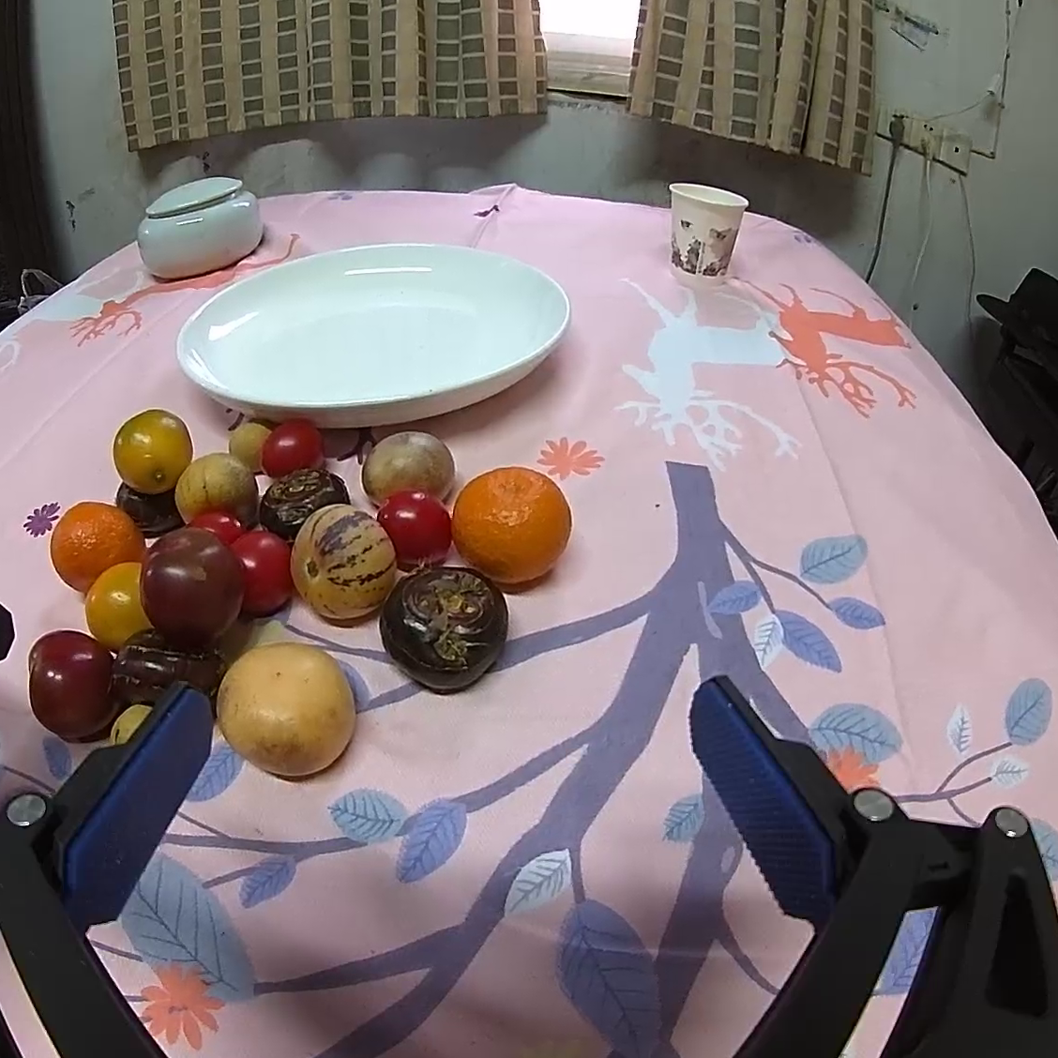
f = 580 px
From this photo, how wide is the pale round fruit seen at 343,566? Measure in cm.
4.0 cm.
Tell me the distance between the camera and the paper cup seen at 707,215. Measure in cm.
40.3 cm.
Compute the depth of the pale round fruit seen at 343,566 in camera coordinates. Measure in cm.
19.9 cm.
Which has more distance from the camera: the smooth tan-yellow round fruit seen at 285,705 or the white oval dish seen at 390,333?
The white oval dish.
